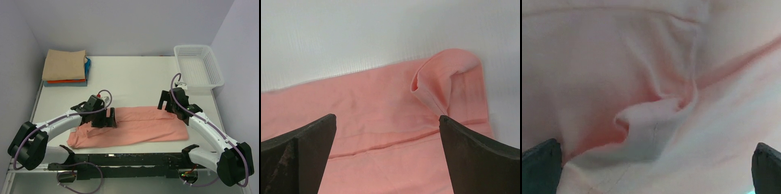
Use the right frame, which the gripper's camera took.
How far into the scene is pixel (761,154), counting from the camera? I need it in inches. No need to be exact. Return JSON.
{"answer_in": 5}
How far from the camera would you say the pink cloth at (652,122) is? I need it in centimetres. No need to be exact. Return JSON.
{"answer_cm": 17}
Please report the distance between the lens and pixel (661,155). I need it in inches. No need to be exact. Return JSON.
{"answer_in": 8}
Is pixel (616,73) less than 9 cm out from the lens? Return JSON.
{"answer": false}
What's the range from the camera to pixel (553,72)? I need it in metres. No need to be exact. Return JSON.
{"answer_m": 0.15}
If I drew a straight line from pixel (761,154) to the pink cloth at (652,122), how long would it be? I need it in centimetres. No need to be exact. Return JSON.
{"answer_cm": 6}
